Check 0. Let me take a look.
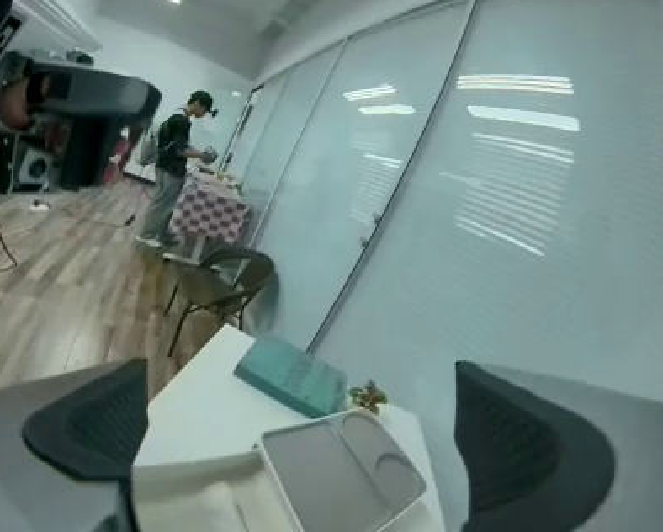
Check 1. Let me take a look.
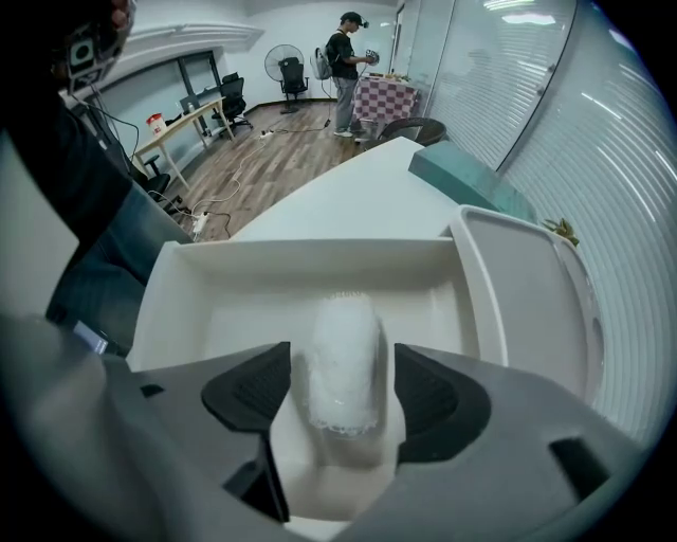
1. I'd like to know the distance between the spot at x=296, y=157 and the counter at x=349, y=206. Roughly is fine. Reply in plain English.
Just about 2.0 m.
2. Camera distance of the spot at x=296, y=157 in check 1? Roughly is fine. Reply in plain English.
Somewhere near 1.7 m.
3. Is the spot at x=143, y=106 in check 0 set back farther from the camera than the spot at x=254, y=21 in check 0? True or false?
False
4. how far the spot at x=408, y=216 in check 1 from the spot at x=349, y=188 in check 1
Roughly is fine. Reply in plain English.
Roughly 0.1 m in a straight line.
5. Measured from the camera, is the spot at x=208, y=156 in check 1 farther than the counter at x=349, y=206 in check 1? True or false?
True
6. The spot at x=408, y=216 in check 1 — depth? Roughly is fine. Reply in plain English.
Approximately 0.2 m.
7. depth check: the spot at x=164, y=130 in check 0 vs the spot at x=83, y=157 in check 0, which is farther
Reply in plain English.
The spot at x=164, y=130 in check 0.
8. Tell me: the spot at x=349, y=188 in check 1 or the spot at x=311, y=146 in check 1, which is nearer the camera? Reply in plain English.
Should be the spot at x=349, y=188 in check 1.
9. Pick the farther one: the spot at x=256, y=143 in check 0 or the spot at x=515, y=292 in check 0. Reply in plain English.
The spot at x=256, y=143 in check 0 sits farther back.
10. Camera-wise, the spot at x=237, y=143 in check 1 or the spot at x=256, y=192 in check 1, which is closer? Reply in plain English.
The spot at x=256, y=192 in check 1 is nearer the lens.
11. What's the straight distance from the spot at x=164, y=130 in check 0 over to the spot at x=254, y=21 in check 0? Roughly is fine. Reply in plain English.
Around 3.4 m, point to point.
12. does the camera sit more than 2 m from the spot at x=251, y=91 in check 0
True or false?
True
